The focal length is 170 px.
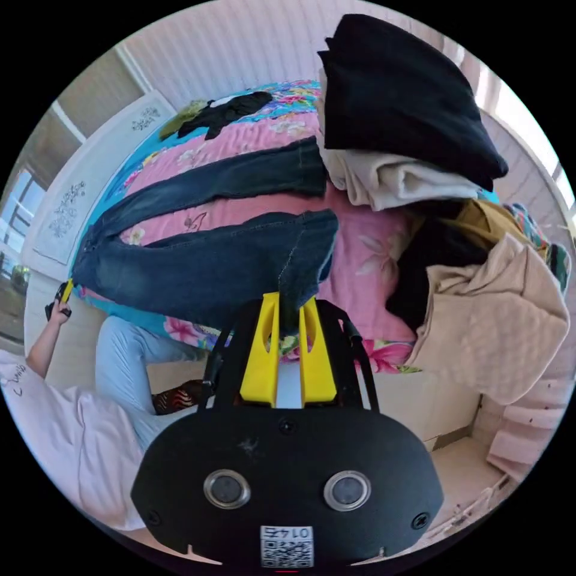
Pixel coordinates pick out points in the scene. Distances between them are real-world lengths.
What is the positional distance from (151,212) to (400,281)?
762 mm

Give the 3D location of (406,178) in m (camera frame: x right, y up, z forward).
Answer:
(0.168, 0.166, 0.172)

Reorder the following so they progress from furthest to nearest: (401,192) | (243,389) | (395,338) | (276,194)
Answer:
(276,194) → (395,338) → (401,192) → (243,389)

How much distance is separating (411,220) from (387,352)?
30.1 centimetres

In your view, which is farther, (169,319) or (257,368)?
(169,319)

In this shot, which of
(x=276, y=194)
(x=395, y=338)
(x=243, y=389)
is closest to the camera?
(x=243, y=389)

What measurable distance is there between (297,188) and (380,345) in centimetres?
39.5

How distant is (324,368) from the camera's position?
6.8 centimetres

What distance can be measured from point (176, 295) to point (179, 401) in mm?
309

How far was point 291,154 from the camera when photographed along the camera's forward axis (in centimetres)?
39.9

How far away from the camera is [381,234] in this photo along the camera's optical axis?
0.311m

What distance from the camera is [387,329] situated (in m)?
0.286

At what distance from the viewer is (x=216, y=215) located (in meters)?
0.387

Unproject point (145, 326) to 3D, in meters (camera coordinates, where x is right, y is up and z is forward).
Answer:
(-0.479, -0.109, 0.430)

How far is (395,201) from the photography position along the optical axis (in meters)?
0.242

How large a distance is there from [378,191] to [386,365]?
1.123ft

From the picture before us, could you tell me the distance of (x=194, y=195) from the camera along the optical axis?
417 mm

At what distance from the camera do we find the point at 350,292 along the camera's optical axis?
0.979 ft

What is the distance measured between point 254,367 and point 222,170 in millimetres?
589

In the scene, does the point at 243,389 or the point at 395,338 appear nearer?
the point at 243,389

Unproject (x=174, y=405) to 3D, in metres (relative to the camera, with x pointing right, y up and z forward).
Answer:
(-0.326, -0.315, 0.347)

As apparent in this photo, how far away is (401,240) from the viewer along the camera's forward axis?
304 millimetres

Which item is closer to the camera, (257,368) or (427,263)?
(257,368)
